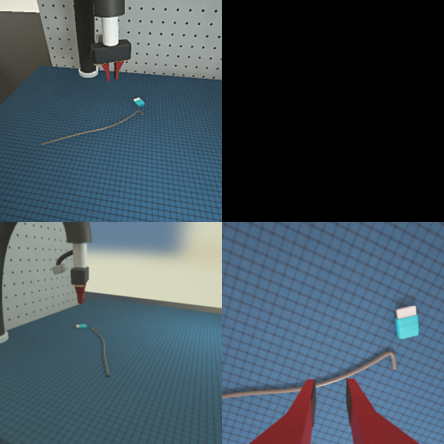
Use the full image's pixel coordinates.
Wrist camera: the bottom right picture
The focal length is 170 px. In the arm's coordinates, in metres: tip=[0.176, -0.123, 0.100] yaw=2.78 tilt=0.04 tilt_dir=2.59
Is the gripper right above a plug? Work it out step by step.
Plug: at (407, 322)
Where the gripper would land: (326, 333)
Offset right in the picture ≈ 0.105 m
Offset up in the picture ≈ 0.015 m
Picture right, in the arm's axes = (cos(yaw), sin(yaw)) = (cos(2.78), sin(2.78)) = (-0.935, 0.354)
Picture up, in the arm's axes = (-sin(yaw), cos(yaw)) = (-0.354, -0.935)
Move = offset right · picture right + offset up · picture up = 0.105 · (-0.935, 0.354) + 0.015 · (-0.354, -0.935) = (-0.103, 0.023) m
Goal = tip + move = (0.176, -0.123) + (-0.103, 0.023) = (0.073, -0.100) m
Length of the move = √((-0.103)² + 0.023²) = 0.106 m
Lined up (within 0.02 m)? 0.106 ≥ 0.02, so no
